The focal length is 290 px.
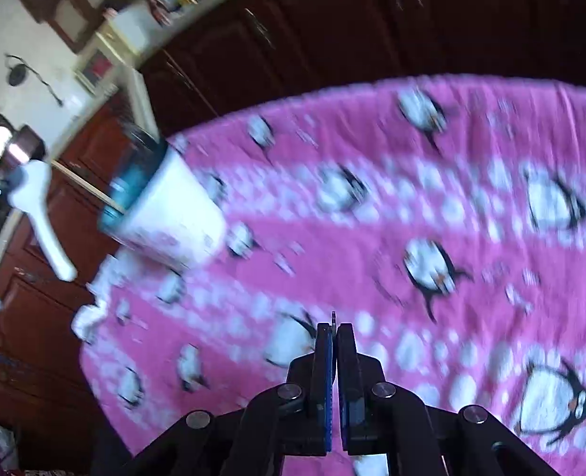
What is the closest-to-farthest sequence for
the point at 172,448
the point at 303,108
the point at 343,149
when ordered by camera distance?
the point at 172,448 < the point at 343,149 < the point at 303,108

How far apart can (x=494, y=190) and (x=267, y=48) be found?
2.802 ft

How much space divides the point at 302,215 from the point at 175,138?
34.2 centimetres

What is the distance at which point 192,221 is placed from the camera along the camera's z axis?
0.294 m

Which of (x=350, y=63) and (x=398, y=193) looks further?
(x=350, y=63)

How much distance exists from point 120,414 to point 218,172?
34.5cm

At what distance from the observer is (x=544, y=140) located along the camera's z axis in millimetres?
155

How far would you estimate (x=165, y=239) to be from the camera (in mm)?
279

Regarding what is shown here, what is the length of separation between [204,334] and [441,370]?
212 mm

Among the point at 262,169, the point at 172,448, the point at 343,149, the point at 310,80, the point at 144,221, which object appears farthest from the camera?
the point at 310,80

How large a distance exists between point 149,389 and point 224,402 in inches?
4.58

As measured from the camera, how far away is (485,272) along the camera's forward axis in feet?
0.541

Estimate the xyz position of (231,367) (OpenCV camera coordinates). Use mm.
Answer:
(-54, 108, 228)

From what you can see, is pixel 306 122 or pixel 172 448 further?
pixel 306 122

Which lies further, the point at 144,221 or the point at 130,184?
the point at 130,184

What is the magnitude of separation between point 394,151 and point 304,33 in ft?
2.296

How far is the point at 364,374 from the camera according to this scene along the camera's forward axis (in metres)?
0.085

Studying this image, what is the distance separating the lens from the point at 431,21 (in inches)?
21.23

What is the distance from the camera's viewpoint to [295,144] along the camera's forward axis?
310 mm

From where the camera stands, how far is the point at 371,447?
0.061 metres

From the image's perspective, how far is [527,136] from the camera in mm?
165

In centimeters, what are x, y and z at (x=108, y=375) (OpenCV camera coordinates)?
(-26.2, 18.0, 31.2)

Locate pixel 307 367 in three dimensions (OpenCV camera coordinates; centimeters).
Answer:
(0.4, 4.4, 9.4)
